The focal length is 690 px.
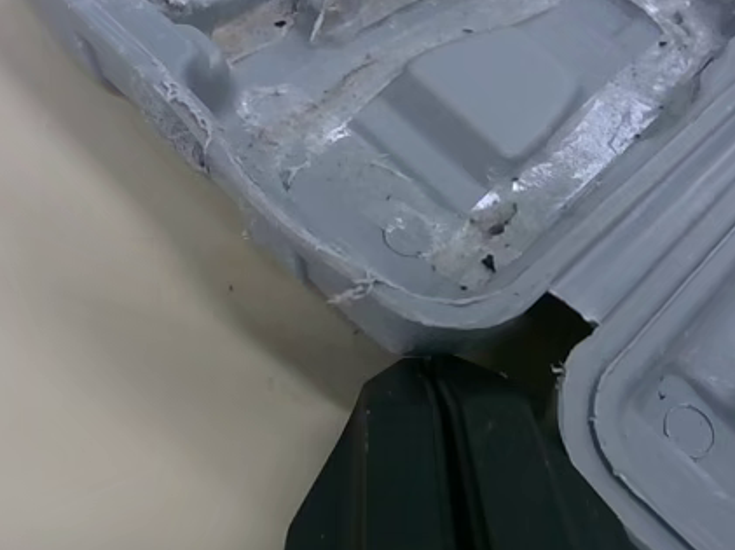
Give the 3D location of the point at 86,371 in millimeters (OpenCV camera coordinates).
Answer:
(-42, 14, 101)

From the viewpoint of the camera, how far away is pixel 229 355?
10.4cm

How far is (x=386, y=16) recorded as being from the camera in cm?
12.5

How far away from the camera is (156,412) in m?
0.099

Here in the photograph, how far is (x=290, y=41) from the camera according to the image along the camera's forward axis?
0.393 ft

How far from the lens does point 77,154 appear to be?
11.9 centimetres

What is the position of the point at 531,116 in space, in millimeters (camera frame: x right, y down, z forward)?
(27, -26, 114)

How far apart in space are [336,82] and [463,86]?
2.1cm

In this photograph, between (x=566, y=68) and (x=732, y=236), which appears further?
(x=566, y=68)

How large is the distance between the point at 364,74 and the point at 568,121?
3.5 cm

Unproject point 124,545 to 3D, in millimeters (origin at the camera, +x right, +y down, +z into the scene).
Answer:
(-33, 36, 89)

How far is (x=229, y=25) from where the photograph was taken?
0.386 ft

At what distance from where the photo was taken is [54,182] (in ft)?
0.381

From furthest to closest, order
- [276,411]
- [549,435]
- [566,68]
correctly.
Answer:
[566,68] > [276,411] > [549,435]

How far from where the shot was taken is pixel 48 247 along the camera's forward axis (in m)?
0.111

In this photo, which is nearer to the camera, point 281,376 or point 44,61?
point 281,376

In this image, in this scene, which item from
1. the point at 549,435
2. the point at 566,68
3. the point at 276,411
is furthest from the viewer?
the point at 566,68

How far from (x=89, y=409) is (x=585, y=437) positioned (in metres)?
0.069

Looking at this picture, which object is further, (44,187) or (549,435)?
(44,187)

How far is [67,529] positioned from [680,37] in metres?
0.136

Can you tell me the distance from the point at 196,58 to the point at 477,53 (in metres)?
0.047

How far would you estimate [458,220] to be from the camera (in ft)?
0.353
